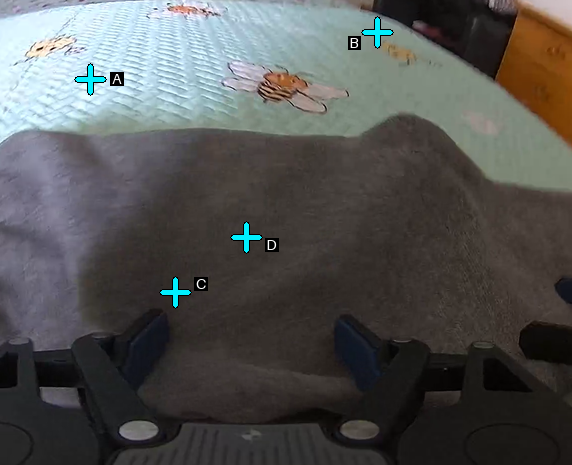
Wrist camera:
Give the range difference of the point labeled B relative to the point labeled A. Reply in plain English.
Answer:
I'd say 35.3 cm.
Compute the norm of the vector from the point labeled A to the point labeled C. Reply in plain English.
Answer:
It comes to 32.5 cm.
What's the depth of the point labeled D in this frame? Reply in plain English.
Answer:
That's 17.6 cm.
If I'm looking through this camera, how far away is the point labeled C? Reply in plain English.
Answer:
I'd say 15.0 cm.
